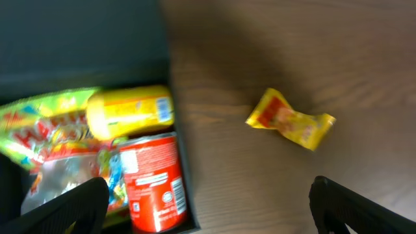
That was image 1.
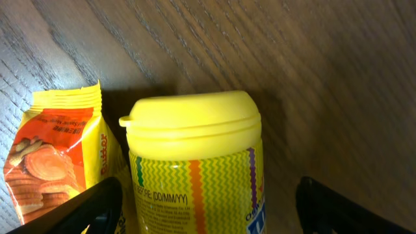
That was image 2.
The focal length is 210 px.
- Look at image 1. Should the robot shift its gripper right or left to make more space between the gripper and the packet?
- Left
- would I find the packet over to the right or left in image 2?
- Left
